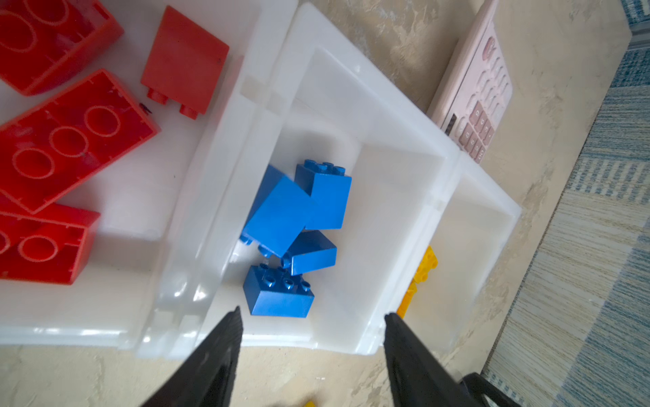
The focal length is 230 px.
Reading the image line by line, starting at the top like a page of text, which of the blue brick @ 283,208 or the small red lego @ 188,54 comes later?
the blue brick

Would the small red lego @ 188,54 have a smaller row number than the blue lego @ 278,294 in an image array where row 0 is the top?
yes

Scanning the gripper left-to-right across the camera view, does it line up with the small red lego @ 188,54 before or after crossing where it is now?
before

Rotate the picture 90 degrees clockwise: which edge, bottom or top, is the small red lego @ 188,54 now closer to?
top

